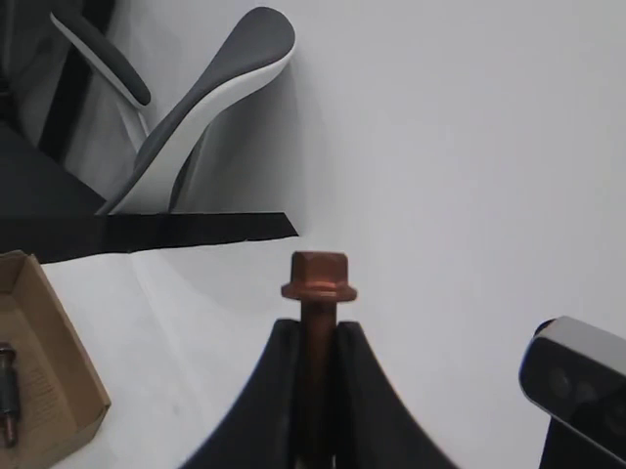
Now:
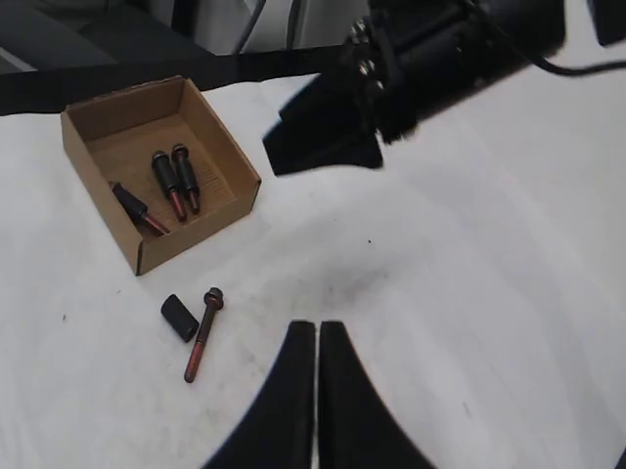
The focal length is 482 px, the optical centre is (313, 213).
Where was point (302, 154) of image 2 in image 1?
moved
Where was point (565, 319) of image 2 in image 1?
out of view
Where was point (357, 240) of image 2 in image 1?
hidden
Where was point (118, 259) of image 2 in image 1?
out of view
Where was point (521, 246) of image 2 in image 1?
hidden
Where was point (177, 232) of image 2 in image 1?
out of view
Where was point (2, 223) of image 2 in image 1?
out of view
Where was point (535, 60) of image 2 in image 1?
moved
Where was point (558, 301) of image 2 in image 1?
out of view
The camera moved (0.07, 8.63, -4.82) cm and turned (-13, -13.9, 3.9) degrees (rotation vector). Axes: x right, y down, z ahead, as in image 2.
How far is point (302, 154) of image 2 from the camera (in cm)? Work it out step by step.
Same point in image 1: it moved, so can't triangulate
Depth by eye: about 27.4 cm
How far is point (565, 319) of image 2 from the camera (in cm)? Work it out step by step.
Same point in image 1: out of view, so can't triangulate
Depth by eye: about 52.4 cm
